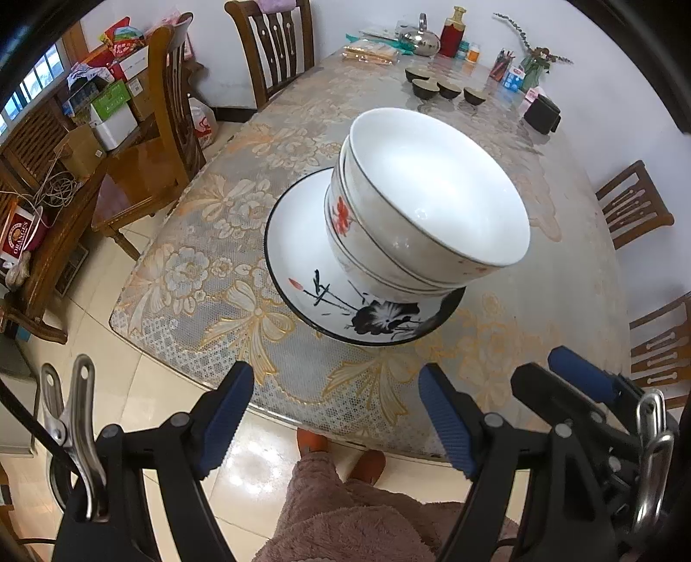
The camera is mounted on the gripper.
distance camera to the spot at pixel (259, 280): 24.8 centimeters
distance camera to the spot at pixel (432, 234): 10.3 centimeters
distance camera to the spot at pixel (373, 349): 23.3 centimeters
